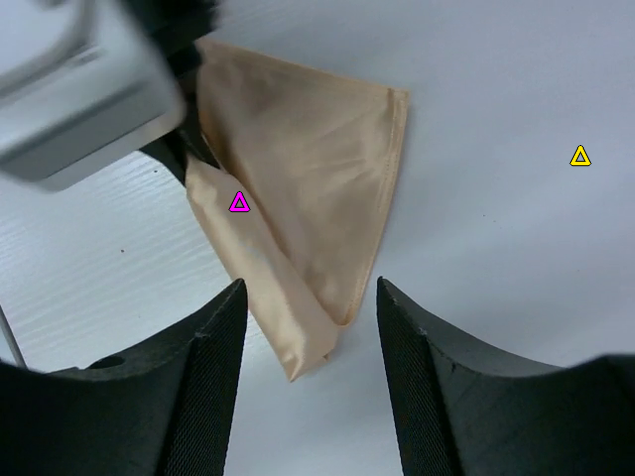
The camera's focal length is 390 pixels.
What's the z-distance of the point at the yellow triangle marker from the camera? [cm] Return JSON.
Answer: {"value_cm": 24.8}
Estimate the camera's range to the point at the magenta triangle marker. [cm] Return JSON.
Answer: {"value_cm": 23.2}
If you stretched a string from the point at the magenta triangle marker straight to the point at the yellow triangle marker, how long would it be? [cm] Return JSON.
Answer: {"value_cm": 22.0}
